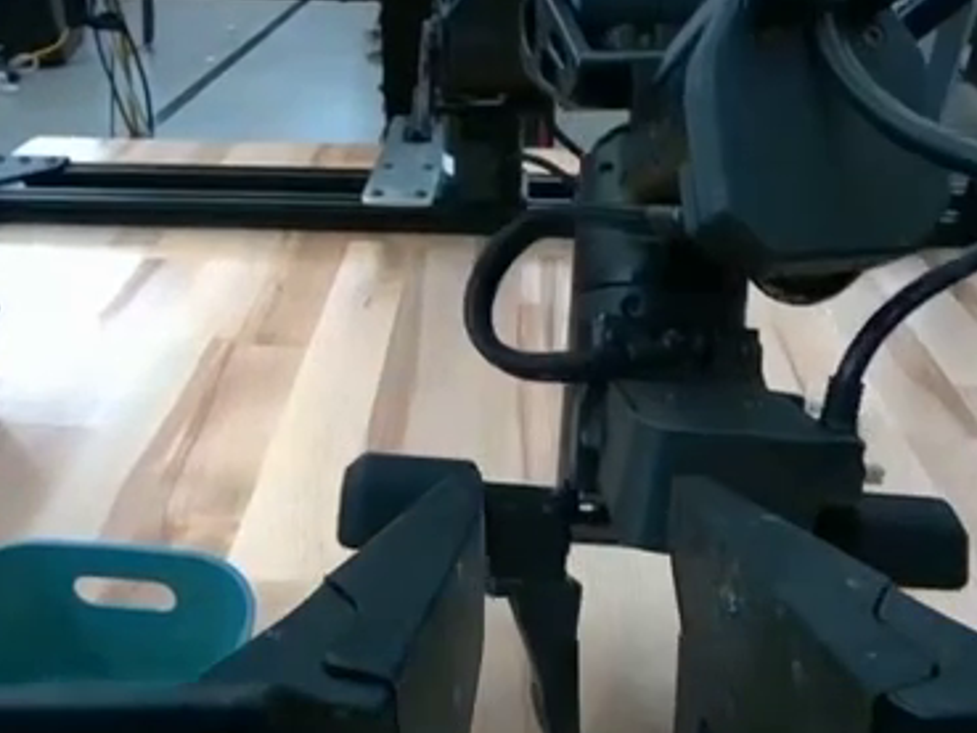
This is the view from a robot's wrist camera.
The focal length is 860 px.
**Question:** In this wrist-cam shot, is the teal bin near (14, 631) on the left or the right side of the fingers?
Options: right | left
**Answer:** left

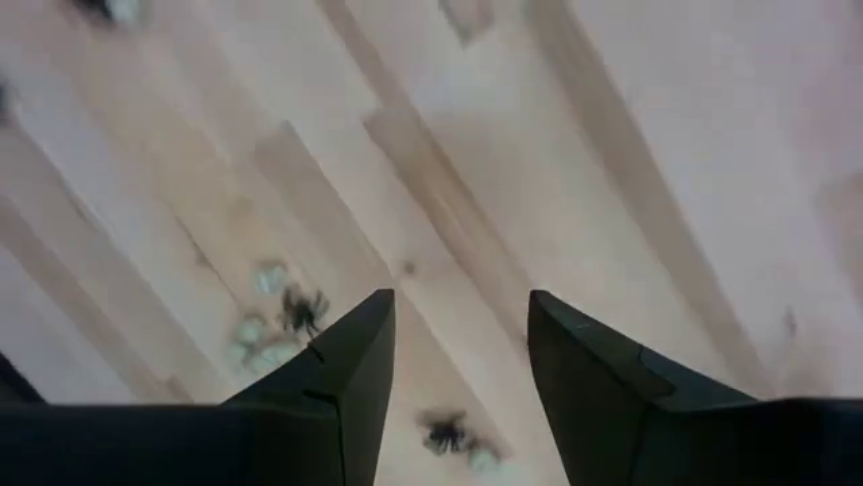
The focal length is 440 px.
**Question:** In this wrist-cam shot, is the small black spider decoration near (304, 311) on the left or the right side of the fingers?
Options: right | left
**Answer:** left

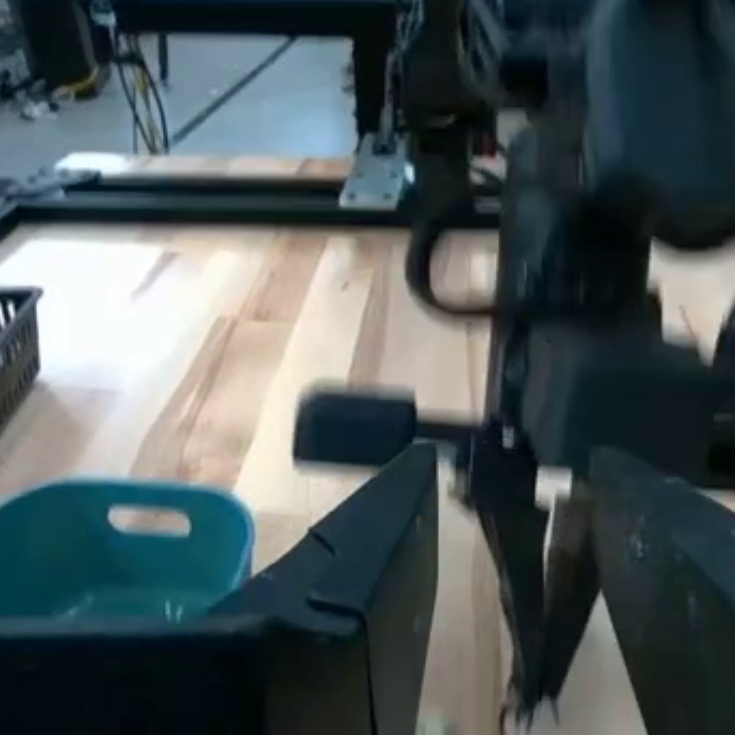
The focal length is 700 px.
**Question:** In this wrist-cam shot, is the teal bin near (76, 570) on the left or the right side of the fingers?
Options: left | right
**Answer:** left

